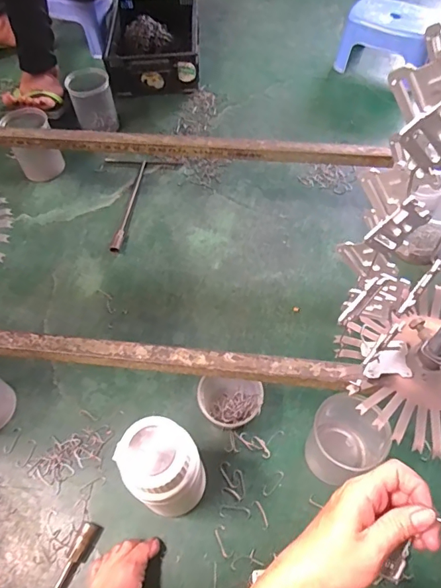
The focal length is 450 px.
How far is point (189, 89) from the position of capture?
4.156ft

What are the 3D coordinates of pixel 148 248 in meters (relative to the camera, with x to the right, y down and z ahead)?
(-0.154, -0.097, 0.965)

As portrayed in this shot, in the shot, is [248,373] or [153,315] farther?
[153,315]

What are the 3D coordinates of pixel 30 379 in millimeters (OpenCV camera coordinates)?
(-334, 149, 800)

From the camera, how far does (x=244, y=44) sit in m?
1.46

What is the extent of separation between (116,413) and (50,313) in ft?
0.85

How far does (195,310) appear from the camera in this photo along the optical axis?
873mm

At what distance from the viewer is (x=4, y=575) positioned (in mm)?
653

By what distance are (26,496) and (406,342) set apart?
606mm

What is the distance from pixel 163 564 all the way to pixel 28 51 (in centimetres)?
120.5

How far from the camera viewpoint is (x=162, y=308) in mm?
877

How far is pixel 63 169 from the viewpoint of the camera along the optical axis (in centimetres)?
114.0

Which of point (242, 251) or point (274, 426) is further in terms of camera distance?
point (242, 251)

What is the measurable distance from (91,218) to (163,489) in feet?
2.22

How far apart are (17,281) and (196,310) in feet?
1.23

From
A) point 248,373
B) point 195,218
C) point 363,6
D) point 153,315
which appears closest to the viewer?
point 248,373

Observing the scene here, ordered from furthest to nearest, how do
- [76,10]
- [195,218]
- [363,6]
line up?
1. [76,10]
2. [363,6]
3. [195,218]

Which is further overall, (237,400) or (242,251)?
(242,251)

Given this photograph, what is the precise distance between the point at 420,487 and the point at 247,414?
15.60 inches

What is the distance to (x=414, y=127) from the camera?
0.23 m

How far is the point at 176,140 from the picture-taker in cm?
91.4

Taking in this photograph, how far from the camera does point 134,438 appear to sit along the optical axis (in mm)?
549

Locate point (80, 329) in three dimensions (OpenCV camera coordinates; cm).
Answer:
(-26.7, 6.8, 86.6)
